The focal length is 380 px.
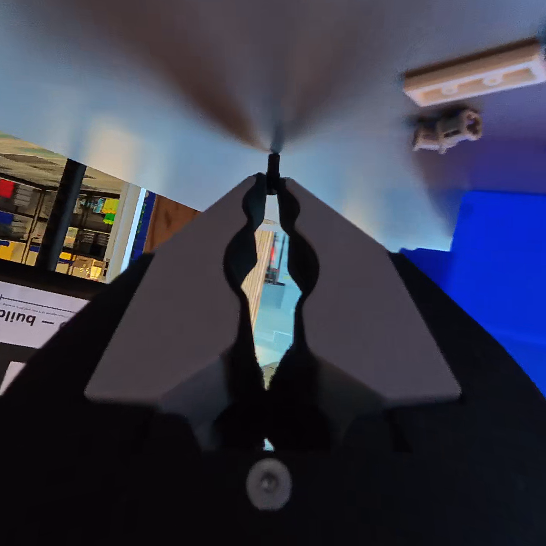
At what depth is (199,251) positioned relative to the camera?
96 mm

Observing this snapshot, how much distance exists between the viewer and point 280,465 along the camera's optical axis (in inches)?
2.21

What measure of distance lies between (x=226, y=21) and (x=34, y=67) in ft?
0.244

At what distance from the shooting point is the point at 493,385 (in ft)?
0.225

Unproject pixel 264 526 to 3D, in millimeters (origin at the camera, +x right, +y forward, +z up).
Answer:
(-1, 51, -29)

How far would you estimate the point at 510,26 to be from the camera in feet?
0.183

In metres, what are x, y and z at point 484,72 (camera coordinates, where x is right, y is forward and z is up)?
(0.038, 0.064, 0.037)

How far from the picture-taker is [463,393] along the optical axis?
0.068 metres

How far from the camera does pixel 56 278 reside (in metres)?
0.478

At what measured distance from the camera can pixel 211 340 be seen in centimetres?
7.6

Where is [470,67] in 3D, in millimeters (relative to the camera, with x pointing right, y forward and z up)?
(37, 66, 39)

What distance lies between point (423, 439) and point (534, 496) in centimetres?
1.5

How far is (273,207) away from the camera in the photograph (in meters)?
0.275

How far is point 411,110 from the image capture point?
90mm
